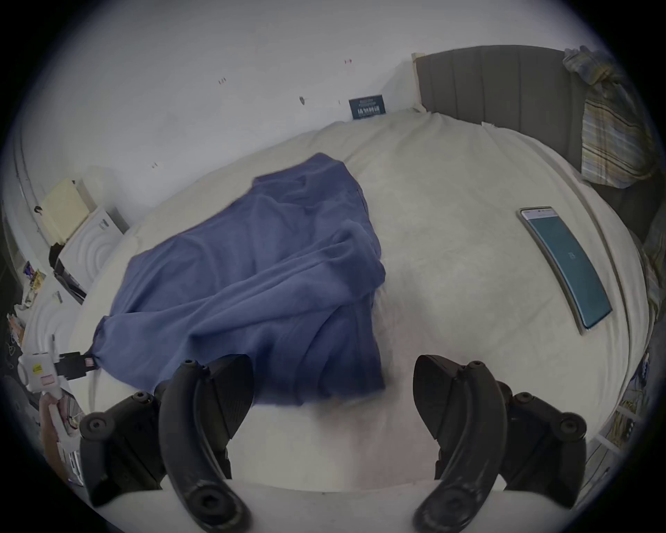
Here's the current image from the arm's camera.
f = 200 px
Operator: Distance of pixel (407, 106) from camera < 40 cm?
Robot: no
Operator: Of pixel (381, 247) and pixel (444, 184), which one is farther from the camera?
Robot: pixel (444, 184)
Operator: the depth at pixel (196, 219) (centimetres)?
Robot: 39.3 cm
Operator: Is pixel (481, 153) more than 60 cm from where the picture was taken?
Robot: no
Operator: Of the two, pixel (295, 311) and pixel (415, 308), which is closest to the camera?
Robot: pixel (415, 308)
